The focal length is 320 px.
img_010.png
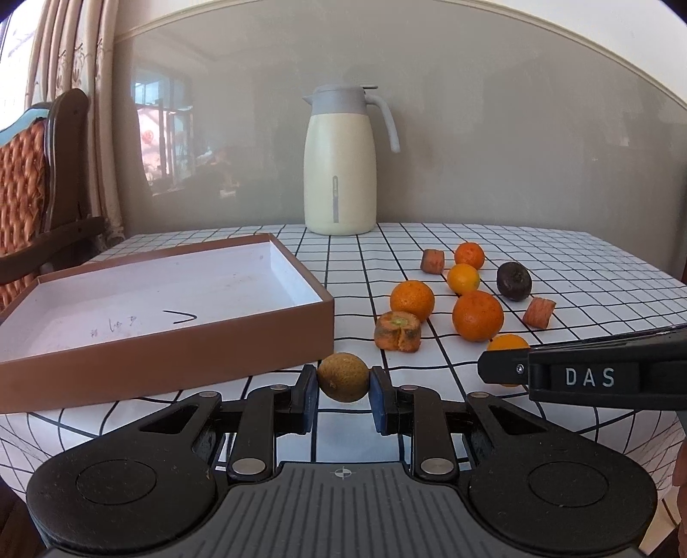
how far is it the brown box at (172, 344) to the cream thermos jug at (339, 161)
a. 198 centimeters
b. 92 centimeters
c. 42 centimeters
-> c
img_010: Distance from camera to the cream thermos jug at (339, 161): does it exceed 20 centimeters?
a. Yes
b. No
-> a
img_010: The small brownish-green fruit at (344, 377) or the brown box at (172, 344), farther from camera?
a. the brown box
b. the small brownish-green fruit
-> a
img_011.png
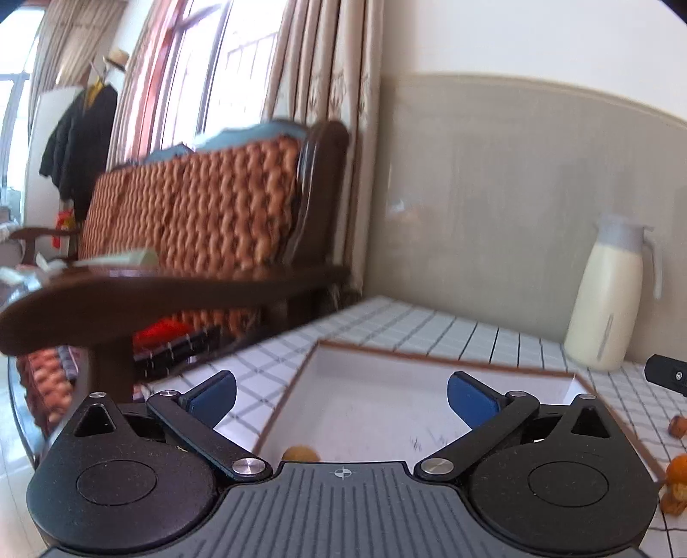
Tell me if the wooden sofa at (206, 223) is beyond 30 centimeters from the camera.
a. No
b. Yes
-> b
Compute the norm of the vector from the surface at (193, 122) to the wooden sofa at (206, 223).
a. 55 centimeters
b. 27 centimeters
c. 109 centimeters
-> c
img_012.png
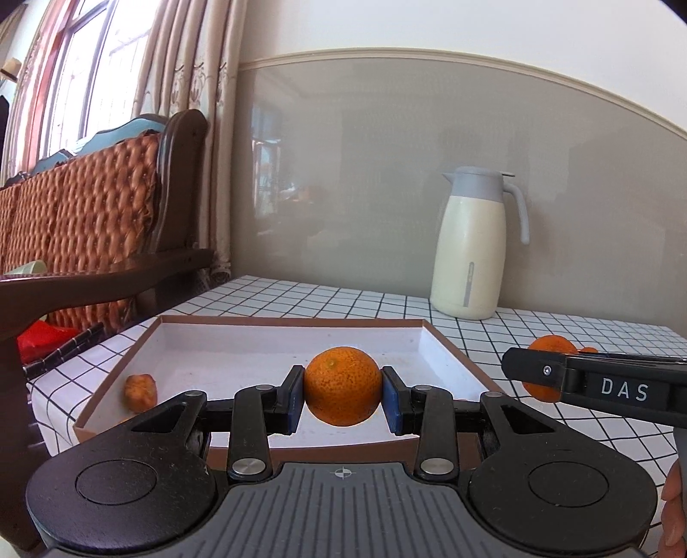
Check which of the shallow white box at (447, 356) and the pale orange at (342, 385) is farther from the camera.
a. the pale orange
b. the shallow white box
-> b
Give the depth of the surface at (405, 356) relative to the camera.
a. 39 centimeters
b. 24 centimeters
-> a
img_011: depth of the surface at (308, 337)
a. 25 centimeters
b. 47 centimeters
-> b
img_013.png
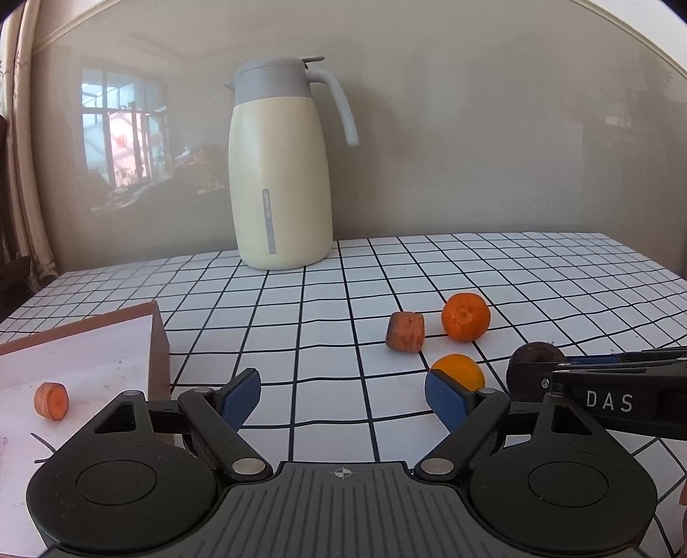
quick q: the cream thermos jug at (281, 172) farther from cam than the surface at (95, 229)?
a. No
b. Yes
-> a
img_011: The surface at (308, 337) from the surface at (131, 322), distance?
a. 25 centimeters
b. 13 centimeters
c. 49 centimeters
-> a
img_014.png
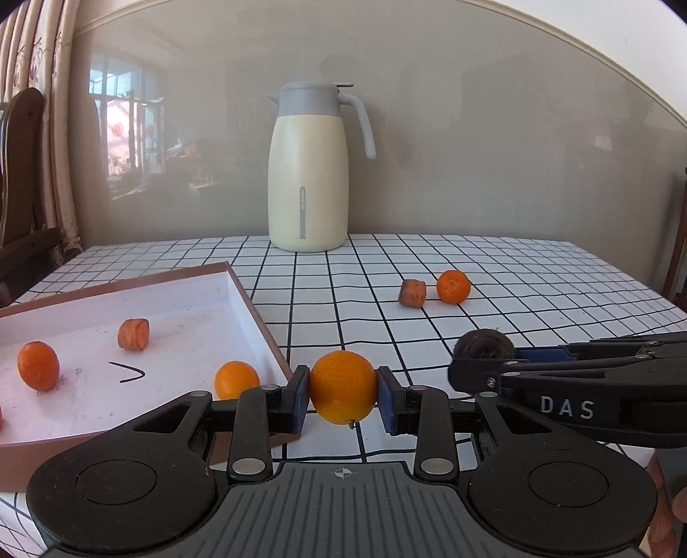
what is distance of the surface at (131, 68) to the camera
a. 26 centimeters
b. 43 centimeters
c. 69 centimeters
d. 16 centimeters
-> b
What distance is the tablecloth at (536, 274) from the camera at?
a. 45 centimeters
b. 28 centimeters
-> a
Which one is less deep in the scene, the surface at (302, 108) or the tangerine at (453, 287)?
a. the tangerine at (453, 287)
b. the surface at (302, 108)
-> a
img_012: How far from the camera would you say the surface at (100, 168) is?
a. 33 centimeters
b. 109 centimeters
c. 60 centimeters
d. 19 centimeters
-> c
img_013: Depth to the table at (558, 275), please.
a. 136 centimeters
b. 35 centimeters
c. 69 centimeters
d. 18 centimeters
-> b
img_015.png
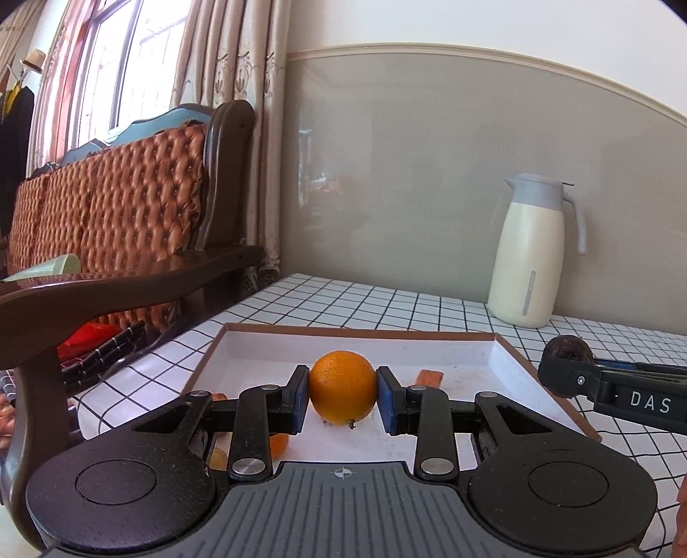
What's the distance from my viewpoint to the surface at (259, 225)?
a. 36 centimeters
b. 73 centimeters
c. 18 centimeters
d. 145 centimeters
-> b
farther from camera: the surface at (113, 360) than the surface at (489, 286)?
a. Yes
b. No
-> b
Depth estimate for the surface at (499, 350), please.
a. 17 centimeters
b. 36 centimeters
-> b
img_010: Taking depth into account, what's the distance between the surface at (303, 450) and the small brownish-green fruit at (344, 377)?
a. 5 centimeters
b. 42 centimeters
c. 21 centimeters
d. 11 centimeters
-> a
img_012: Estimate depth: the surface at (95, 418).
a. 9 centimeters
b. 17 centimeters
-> b
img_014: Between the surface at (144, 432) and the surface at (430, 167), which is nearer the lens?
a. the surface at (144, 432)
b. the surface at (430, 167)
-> a
